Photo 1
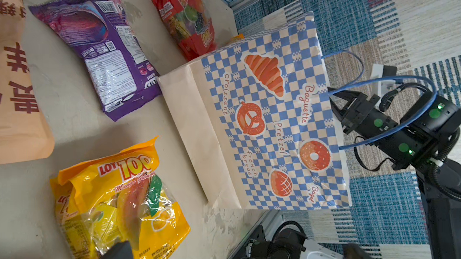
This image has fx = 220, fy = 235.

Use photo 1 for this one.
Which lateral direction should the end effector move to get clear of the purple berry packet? Right
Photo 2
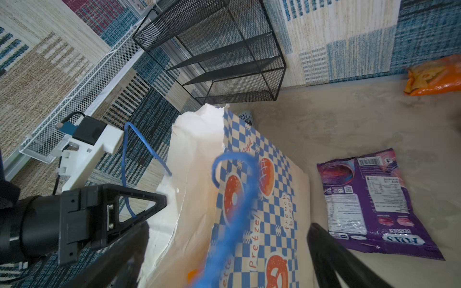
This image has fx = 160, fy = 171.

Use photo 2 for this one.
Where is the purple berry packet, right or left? Right
